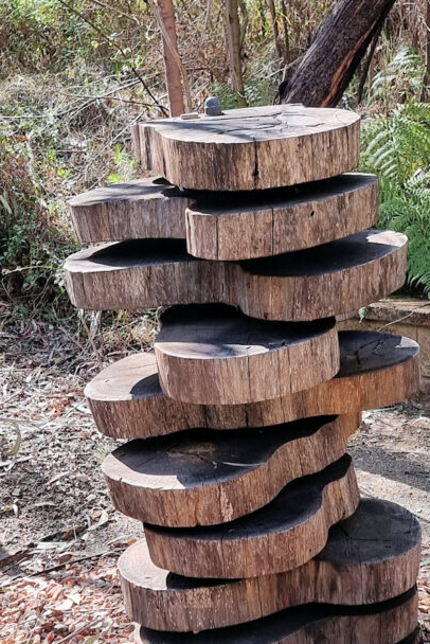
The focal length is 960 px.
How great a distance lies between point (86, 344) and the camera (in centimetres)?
595

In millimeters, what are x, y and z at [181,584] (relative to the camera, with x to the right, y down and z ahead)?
(-92, 718, 2596)

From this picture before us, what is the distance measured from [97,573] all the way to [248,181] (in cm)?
180

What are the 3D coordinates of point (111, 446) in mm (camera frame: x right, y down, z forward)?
(-505, 609, 4695)

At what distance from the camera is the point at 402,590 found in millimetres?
2694

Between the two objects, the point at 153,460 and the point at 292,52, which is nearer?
the point at 153,460

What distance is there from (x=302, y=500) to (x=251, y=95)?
13.7ft

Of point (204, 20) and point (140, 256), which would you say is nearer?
point (140, 256)

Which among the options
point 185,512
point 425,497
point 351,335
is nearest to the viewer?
point 185,512

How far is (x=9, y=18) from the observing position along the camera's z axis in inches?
363

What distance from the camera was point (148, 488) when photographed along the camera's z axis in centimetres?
244

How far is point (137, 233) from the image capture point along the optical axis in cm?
263

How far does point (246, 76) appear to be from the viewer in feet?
24.1

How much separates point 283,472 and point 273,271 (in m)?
0.55

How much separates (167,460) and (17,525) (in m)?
1.62

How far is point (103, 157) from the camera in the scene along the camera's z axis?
706cm

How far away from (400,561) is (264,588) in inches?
15.7

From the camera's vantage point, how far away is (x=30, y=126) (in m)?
7.60

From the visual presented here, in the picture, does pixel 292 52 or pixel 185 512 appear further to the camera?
pixel 292 52

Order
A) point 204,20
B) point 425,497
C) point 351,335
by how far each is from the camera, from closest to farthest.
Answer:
1. point 351,335
2. point 425,497
3. point 204,20

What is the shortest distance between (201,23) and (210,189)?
5.08 m

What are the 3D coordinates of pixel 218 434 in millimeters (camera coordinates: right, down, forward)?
(10, 321, 2728)

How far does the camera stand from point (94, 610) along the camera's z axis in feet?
10.7
